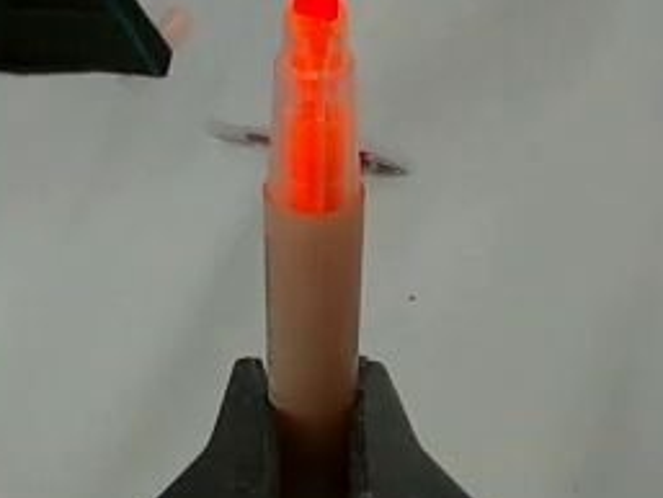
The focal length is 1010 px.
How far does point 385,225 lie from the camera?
1.505 ft

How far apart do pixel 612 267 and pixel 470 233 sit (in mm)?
66

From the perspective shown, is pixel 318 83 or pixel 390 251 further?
pixel 390 251

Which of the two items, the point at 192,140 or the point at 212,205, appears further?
the point at 192,140

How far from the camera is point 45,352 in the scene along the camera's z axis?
0.52 metres

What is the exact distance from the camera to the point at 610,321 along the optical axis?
384 mm

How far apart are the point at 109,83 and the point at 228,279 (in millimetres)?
193

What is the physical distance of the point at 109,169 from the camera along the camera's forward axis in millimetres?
574

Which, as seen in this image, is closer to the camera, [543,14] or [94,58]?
[94,58]

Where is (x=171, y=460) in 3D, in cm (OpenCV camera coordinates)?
(-7.1, 9.4, 44.8)

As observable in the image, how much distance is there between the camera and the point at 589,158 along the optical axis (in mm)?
425

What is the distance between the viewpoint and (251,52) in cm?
56.7

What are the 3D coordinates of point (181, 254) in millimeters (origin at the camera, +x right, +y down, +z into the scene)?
(-75, 2, 511)

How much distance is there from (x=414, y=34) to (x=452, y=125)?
0.07m

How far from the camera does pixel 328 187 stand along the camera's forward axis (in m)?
0.10

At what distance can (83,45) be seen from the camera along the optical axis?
37.8 centimetres

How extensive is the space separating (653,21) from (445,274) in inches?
5.82
